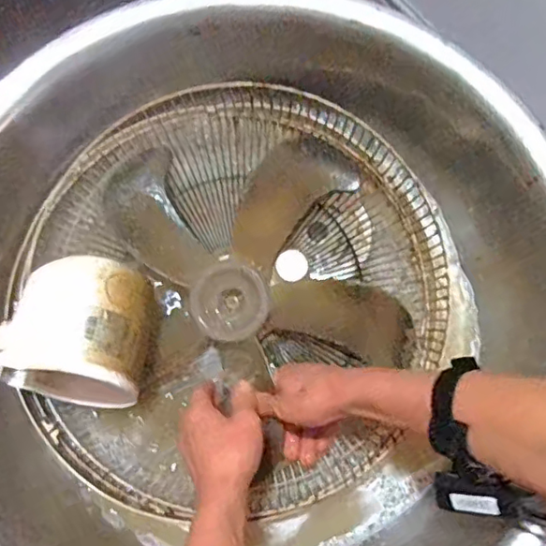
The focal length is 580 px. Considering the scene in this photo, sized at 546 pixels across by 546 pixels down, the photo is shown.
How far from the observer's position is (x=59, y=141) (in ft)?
2.027

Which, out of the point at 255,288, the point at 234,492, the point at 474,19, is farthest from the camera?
the point at 474,19

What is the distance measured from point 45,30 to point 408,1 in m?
0.728

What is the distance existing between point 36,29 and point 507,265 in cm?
104.4

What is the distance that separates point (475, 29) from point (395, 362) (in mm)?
805

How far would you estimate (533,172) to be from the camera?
556 mm

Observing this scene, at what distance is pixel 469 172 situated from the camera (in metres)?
0.682

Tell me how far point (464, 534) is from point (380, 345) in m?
0.193

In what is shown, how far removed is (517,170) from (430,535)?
1.169 ft

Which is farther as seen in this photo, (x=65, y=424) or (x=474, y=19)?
(x=474, y=19)

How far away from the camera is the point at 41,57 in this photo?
0.578 meters

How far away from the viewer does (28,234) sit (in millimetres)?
628

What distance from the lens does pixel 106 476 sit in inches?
23.06

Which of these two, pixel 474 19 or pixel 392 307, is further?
pixel 474 19

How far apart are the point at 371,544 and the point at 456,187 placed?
0.414 m

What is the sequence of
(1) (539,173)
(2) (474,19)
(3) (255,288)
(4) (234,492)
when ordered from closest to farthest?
1. (4) (234,492)
2. (1) (539,173)
3. (3) (255,288)
4. (2) (474,19)

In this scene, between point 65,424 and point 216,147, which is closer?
point 65,424

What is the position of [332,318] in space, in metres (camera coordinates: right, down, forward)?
(0.062, 0.049, 0.609)

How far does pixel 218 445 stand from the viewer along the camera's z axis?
490 millimetres

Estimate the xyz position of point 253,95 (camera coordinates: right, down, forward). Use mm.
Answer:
(-21, -188, 642)

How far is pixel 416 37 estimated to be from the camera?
0.589 m

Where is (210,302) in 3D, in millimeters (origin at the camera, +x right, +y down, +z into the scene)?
(-67, 32, 623)

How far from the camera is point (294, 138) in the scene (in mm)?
655
